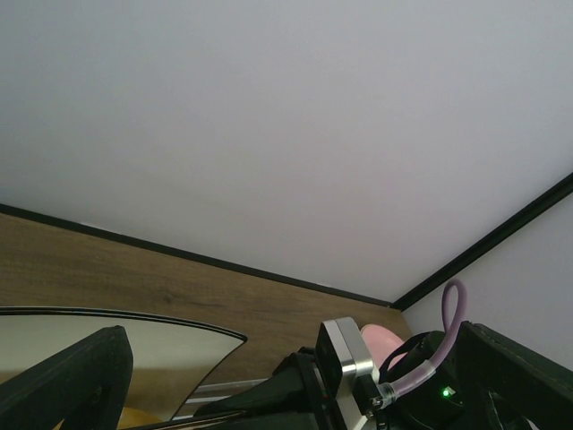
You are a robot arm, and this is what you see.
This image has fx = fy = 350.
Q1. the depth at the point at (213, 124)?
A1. The camera is 50.6 centimetres from the point at (213, 124).

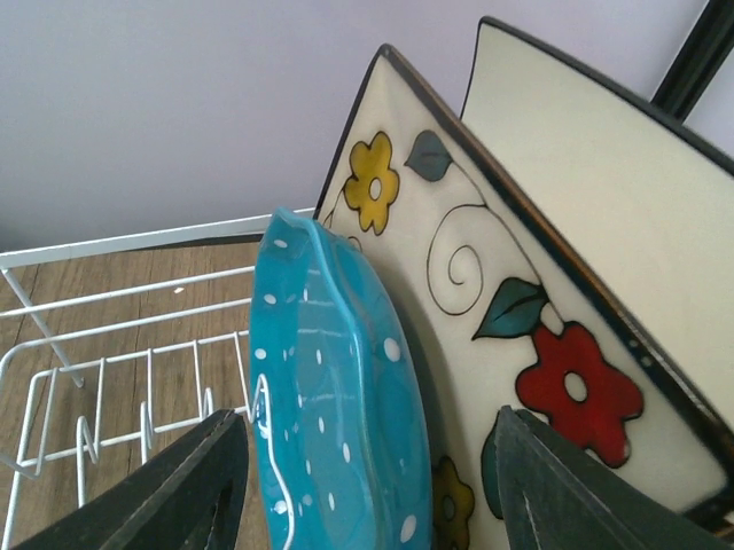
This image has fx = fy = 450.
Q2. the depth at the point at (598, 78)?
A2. The camera is 16.2 centimetres from the point at (598, 78).

